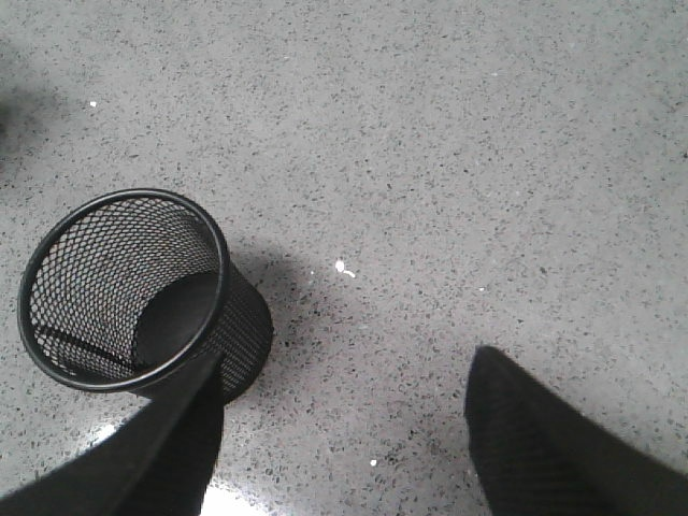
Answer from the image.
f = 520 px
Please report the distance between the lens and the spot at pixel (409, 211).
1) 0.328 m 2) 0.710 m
1
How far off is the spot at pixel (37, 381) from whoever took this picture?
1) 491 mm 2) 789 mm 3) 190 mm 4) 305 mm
4
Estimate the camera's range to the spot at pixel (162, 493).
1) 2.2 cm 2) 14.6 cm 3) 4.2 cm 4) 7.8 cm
4
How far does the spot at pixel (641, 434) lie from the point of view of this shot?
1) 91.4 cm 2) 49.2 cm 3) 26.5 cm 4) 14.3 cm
3
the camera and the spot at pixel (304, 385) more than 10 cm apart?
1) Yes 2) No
1
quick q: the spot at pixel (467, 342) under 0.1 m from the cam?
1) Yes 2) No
2
